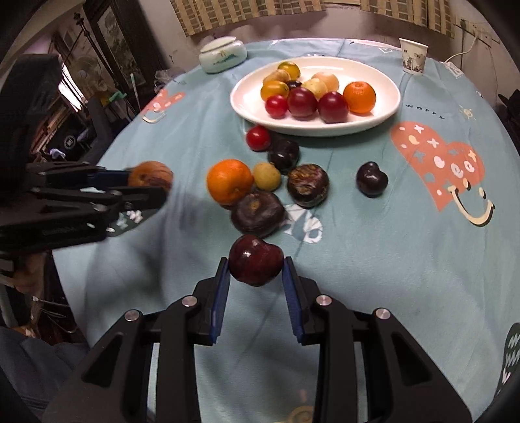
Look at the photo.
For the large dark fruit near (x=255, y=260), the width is 31 mm.
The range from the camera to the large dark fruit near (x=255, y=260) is 107 mm.
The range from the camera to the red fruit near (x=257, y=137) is 219 mm.
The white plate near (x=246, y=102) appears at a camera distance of 275 mm.
